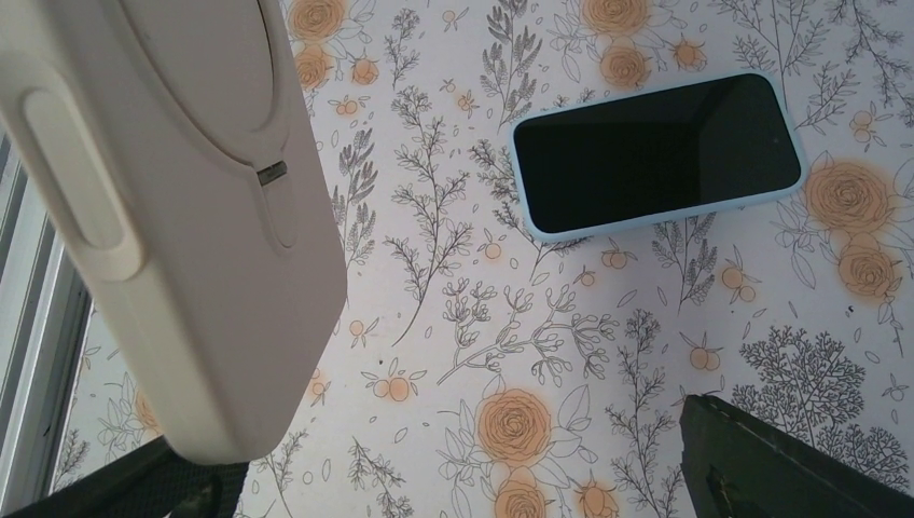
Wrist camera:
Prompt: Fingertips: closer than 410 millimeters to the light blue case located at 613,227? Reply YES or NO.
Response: YES

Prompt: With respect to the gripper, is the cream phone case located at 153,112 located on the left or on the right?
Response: left

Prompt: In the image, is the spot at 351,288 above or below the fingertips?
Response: above

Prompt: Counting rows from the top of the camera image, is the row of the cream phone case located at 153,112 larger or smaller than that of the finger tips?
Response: smaller

